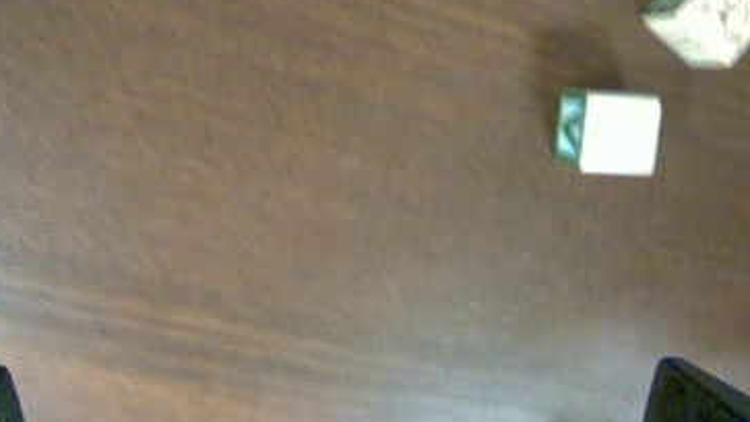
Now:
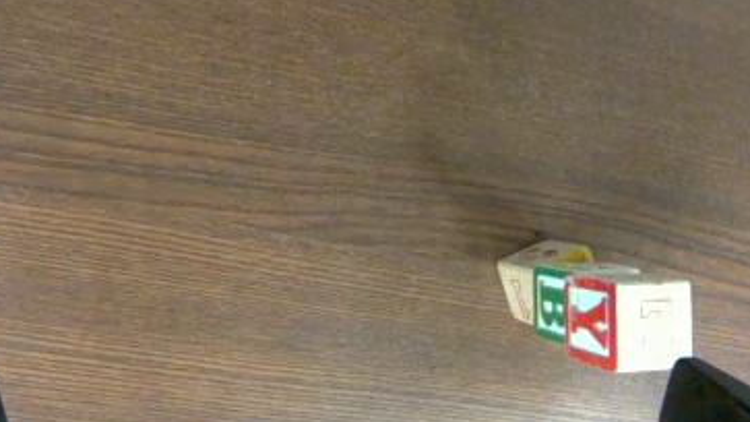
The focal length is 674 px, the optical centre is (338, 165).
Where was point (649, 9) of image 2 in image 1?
out of view
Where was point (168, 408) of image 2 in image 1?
out of view
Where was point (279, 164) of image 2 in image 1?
[353, 361]
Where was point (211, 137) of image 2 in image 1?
[293, 333]
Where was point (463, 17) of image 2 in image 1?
[560, 232]
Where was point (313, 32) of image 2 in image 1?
[400, 242]
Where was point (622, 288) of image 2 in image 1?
out of view
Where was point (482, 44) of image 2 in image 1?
[575, 260]
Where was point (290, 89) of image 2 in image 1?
[371, 295]
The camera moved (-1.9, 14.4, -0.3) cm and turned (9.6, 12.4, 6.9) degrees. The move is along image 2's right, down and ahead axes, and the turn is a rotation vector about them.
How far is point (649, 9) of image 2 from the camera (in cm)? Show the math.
In image 1: out of view, so can't triangulate
Depth by eye ≈ 34.4 cm
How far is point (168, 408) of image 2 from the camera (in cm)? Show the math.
In image 1: out of view, so can't triangulate
Depth by eye ≈ 27.2 cm
